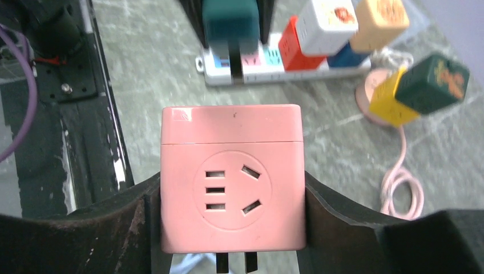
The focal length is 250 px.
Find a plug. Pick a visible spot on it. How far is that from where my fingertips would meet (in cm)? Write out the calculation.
Where the fingertips would meet: pixel (236, 167), depth ≈ 14.9 cm
Plug: pixel (232, 145), depth ≈ 9.7 cm
Forward = object depth - fingertip depth = 9.7 - 14.9 = -5.2 cm
Right of the fingertips ≈ 0.0 cm
Down from the fingertips ≈ -1.5 cm
Total distance = √(forward² + right² + down²) = √((-5.2)² + 0.0² + (-1.5)²) = 5.4 cm
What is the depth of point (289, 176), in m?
0.097
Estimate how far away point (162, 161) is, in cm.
9.7
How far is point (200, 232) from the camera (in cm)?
9.5
